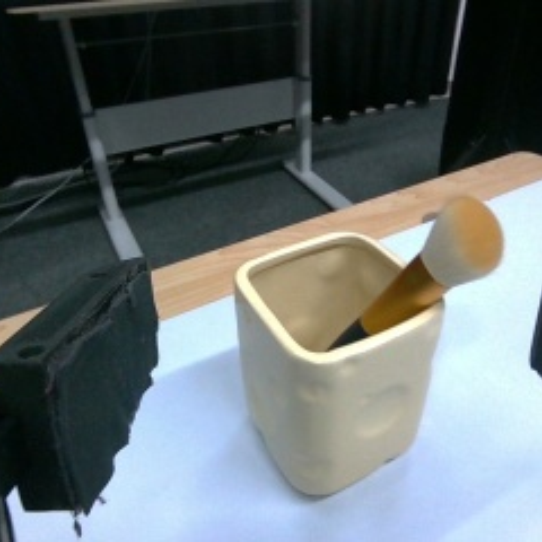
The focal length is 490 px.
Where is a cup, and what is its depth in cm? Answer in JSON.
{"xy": [339, 357], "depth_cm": 19.8}
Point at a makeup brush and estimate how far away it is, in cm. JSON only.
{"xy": [432, 269], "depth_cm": 21.1}
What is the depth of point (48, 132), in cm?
189.1
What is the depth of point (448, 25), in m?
2.505
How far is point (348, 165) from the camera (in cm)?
208.0
